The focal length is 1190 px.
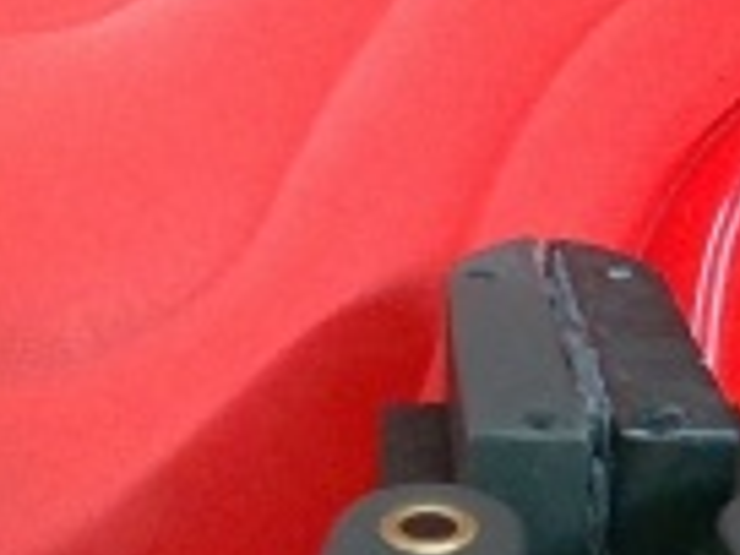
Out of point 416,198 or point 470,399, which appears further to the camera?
point 416,198

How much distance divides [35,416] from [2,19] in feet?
0.131

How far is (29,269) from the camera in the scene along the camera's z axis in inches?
4.79

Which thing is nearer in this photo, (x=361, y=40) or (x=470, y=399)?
(x=470, y=399)

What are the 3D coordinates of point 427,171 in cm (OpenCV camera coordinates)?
(0.7, -1.2, 13.9)

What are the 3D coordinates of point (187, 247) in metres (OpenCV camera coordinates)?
(-0.019, -0.003, 0.129)

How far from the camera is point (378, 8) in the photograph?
13.9cm

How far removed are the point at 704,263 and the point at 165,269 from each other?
0.058 meters

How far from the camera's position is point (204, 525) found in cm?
12.7

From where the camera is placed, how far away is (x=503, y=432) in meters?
0.080

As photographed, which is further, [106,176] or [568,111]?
[568,111]

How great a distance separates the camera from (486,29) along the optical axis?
0.144m

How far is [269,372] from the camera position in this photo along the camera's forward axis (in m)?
0.129

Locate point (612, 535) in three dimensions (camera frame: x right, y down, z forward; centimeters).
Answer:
(1.7, 1.8, 8.2)

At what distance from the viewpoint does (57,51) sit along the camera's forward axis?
12.3 cm

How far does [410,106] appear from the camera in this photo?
0.139 m

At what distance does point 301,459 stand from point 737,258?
0.176 feet

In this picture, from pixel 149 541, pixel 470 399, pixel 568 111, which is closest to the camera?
pixel 470 399

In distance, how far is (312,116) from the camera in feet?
0.444

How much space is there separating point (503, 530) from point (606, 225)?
7.8 cm

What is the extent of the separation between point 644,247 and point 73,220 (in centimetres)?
6.8

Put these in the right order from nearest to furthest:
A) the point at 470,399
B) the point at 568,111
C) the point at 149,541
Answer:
the point at 470,399, the point at 149,541, the point at 568,111

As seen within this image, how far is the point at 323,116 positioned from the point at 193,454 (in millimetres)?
41
